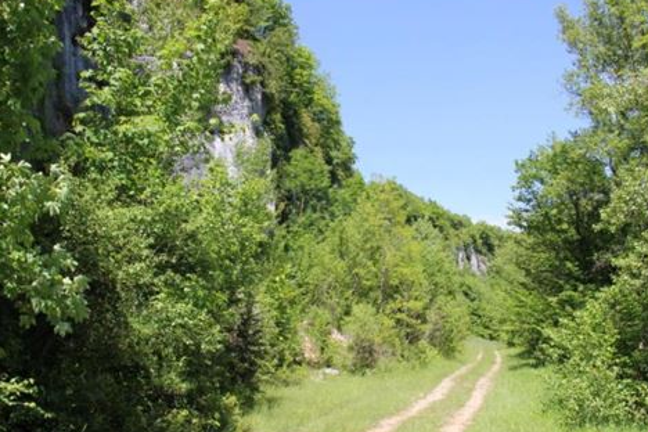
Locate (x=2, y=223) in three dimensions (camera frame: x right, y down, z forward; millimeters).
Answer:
(-2651, 62, 5257)

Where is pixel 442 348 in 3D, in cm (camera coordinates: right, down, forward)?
(739, 824, 3869)

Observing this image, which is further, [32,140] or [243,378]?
[243,378]

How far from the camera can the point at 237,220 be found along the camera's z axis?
42.1ft

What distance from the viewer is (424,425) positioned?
14620 mm

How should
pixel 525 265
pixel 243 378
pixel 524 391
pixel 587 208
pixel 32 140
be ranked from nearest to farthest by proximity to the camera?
pixel 32 140 < pixel 243 378 < pixel 524 391 < pixel 587 208 < pixel 525 265

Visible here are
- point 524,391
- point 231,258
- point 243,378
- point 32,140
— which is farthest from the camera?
point 524,391

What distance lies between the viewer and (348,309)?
110 feet

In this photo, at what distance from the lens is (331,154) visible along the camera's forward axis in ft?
203

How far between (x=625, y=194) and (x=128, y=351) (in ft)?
39.0

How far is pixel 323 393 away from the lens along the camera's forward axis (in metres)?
19.7

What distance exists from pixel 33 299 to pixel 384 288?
2838 cm

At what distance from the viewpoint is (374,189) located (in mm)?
35548

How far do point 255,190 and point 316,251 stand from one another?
67.6 ft

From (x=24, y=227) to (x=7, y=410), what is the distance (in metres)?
4.27

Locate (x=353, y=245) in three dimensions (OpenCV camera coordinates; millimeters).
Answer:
(1616, 1601, 33551)

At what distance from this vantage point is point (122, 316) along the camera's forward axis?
922cm

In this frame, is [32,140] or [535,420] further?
[535,420]

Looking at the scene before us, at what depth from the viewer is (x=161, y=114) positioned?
999 centimetres

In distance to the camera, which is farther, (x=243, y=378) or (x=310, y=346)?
(x=310, y=346)

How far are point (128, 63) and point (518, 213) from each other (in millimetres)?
25356

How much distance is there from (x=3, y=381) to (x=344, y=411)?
10.5 metres

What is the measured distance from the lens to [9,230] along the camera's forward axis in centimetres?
511
